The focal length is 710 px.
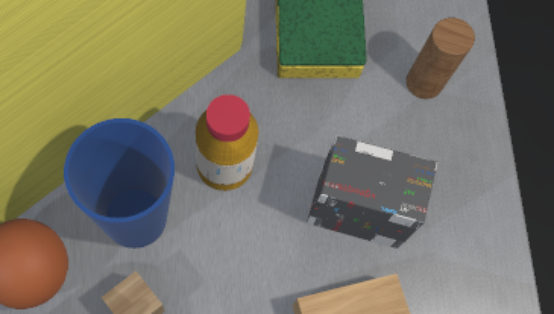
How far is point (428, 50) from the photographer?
0.56 meters

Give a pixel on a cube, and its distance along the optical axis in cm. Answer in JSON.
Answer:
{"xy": [134, 304], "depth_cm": 50.1}

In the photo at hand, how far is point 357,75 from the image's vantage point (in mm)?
612

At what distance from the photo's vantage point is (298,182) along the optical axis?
1.906 feet

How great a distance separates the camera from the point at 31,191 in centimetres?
53.1

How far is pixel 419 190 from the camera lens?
510 millimetres

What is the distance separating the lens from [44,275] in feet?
1.57

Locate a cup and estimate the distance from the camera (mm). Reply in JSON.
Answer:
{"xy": [122, 179], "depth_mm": 541}

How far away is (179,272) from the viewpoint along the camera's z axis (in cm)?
54.5

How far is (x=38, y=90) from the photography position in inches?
17.05
